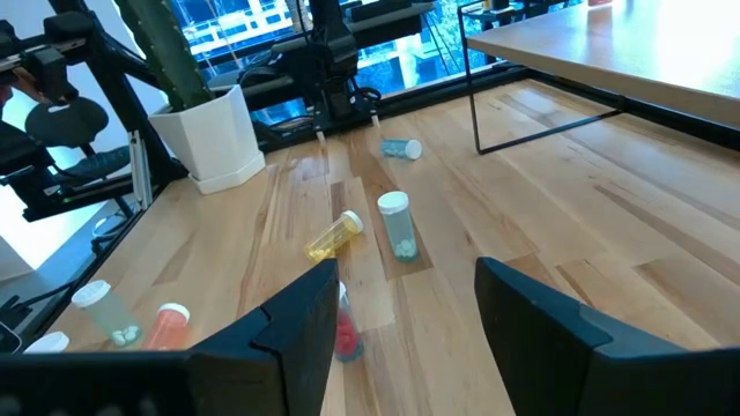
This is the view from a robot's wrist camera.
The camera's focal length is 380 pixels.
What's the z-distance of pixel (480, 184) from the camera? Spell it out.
forty-two centimetres
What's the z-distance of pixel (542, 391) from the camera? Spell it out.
seven centimetres
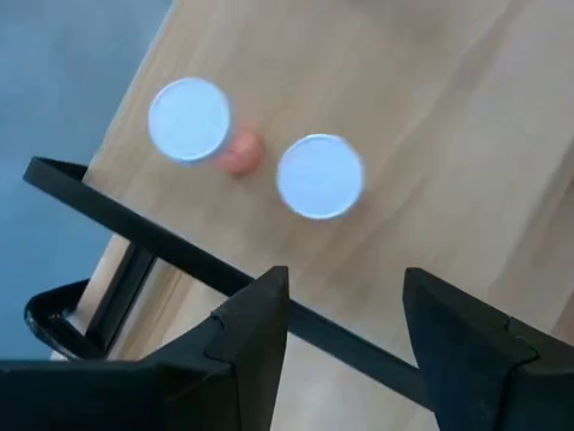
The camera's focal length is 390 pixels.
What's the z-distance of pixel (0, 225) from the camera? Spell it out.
one hundred twenty-nine centimetres
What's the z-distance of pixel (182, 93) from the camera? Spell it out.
thirteen centimetres
